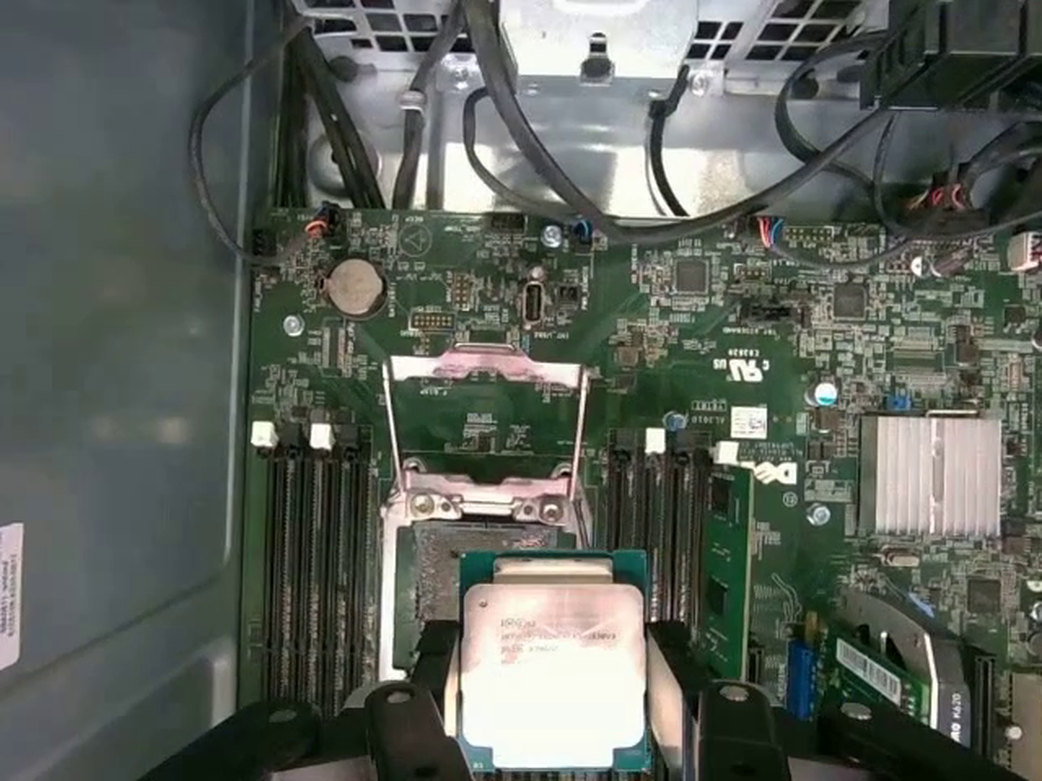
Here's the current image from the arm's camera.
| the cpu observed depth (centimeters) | 15.0 |
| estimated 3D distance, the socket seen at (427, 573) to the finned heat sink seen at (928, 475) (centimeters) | 17.9 |
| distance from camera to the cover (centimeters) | 23.6 |
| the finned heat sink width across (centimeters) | 4.6 |
